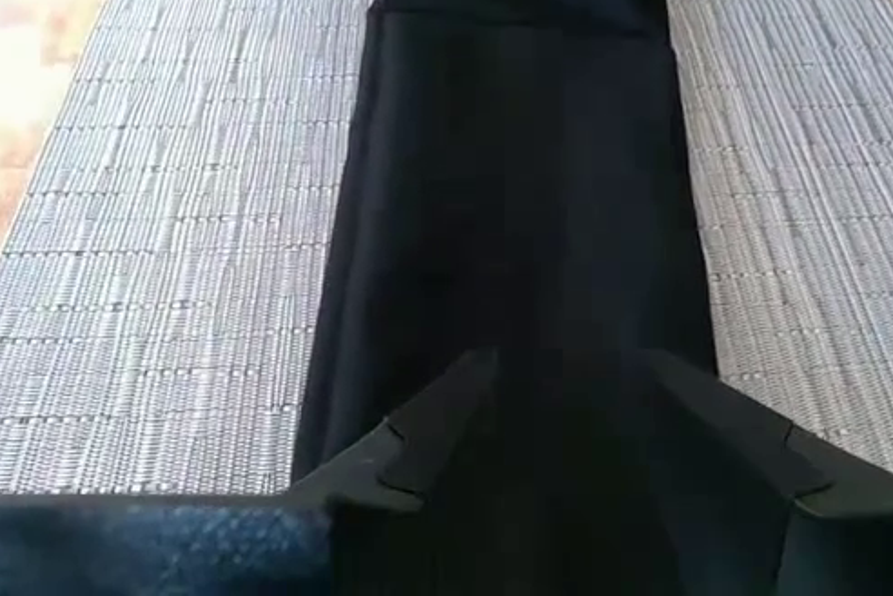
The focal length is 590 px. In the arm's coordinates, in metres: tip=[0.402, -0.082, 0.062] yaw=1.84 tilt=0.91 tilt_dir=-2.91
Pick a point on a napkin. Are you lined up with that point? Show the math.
Napkin: pixel (523, 197)
Going straight down, the gripper lands at: (535, 463)
Gap right in the picture ≈ -0.004 m
Gap up in the picture ≈ 0.088 m
Picture right, in the arm's axes = (cos(yaw), sin(yaw)) = (cos(1.84), sin(1.84)) = (-0.266, 0.964)
Picture up, in the arm's axes = (-sin(yaw), cos(yaw)) = (-0.964, -0.266)
Move = gap right × picture right + gap up × picture up = -0.004 × (-0.266, 0.964) + 0.088 × (-0.964, -0.266) = (-0.084, -0.027) m
Goal = tip + move = (0.402, -0.082) + (-0.084, -0.027) = (0.318, -0.109) m
Distance to move = √((-0.084)² + (-0.027)²) = 0.088 m
Lined up (within 0.02 m)? 0.088 ≥ 0.02, so no
